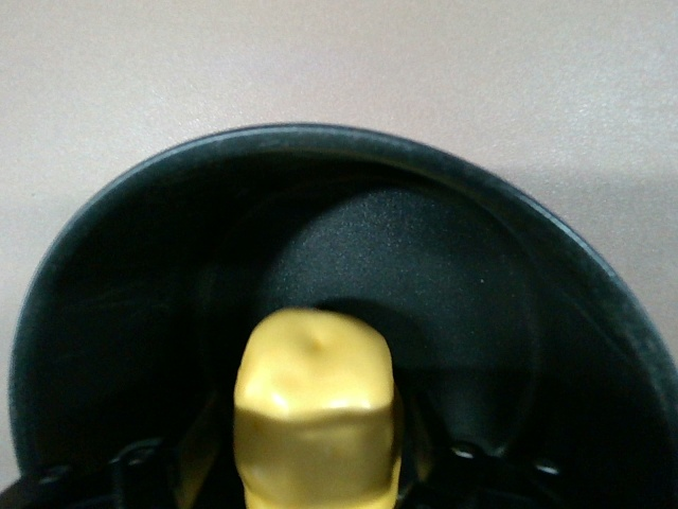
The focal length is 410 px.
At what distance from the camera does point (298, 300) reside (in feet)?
0.582

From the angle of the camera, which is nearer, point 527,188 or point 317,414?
point 317,414

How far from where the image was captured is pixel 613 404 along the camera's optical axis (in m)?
0.100

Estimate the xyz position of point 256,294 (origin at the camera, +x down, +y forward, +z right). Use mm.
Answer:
(17, 179, -37)

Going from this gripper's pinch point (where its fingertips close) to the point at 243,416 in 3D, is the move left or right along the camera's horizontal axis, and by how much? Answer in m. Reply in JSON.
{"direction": "left", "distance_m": 0.021}

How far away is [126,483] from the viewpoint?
0.099m

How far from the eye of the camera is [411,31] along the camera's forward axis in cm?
15.4

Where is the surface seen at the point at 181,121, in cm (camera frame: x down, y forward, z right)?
(-5.9, 17.8, -7.0)

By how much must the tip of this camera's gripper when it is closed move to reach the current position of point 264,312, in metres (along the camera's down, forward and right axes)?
(-0.035, 0.018, -0.023)

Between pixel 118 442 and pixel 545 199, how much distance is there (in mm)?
177

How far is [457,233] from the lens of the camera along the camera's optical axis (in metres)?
0.157

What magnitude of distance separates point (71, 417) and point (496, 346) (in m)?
0.151

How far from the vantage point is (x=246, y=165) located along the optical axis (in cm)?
10.2

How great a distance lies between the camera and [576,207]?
0.153 metres

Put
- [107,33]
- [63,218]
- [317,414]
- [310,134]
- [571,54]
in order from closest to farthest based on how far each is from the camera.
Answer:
[310,134], [317,414], [571,54], [107,33], [63,218]

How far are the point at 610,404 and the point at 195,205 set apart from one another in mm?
128

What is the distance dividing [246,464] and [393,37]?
0.527 ft

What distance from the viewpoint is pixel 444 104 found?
6.13 inches

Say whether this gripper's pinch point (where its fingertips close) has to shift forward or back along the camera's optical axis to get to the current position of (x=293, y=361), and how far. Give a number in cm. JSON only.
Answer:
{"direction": "back", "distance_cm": 3.2}

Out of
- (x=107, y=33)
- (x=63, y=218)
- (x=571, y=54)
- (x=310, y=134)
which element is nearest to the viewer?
(x=310, y=134)

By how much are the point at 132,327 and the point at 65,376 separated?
2.7cm

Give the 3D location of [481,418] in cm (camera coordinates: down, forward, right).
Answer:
(6.7, 17.0, 5.8)

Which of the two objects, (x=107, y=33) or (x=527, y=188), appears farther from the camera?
(x=107, y=33)

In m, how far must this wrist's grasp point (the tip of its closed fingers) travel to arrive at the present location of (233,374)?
0.044

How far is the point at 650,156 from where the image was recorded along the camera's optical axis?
0.478 feet

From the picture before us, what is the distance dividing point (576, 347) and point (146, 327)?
0.489 feet
